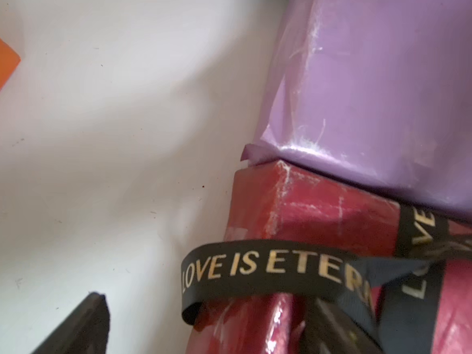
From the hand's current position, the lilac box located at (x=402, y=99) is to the right.
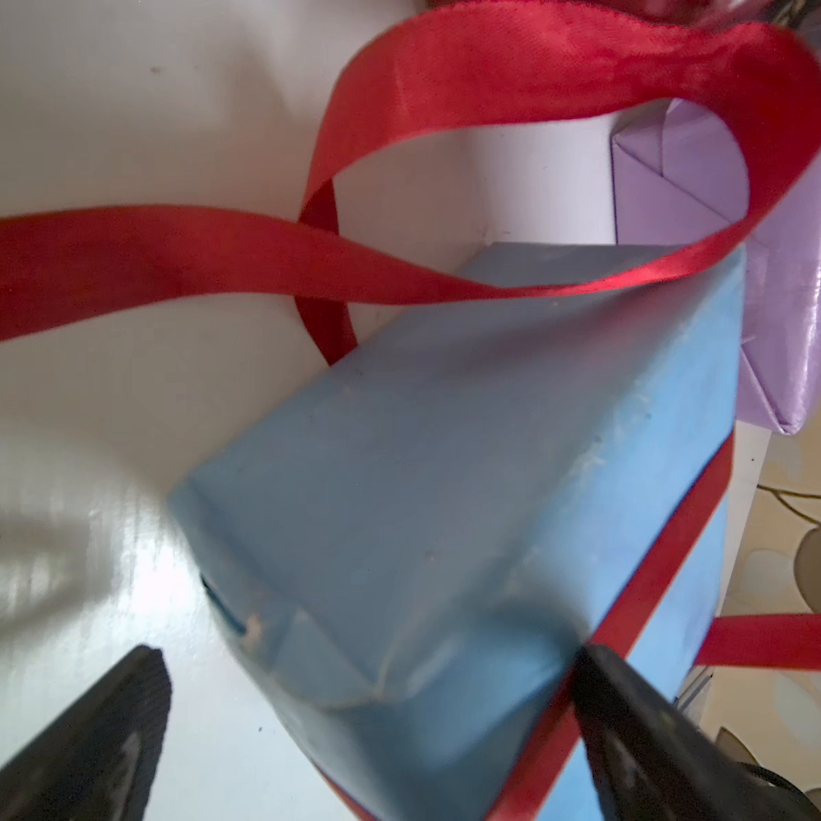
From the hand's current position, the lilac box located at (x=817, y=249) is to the right.
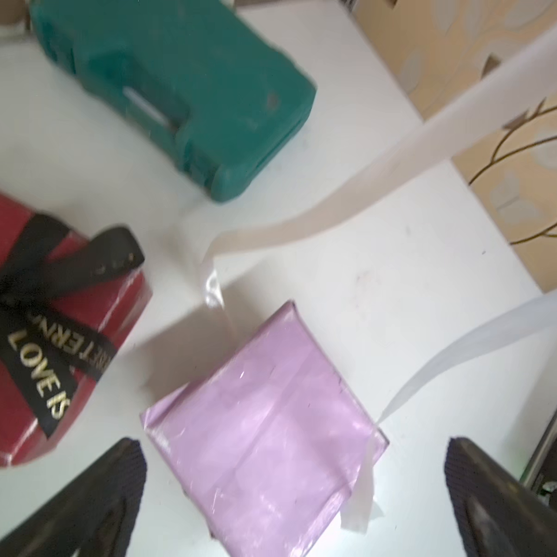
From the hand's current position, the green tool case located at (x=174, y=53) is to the left.
